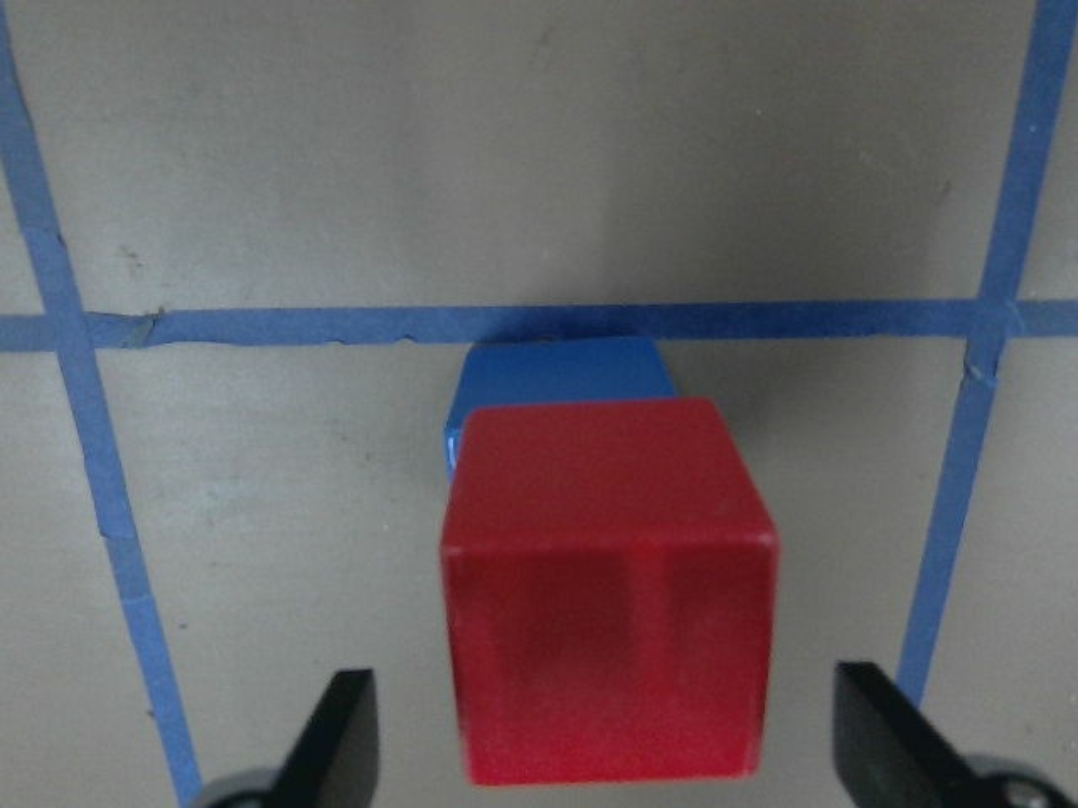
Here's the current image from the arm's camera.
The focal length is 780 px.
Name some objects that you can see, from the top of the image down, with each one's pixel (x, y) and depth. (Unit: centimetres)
1. blue block: [617, 367], 18.1 cm
2. red block: [610, 569], 11.5 cm

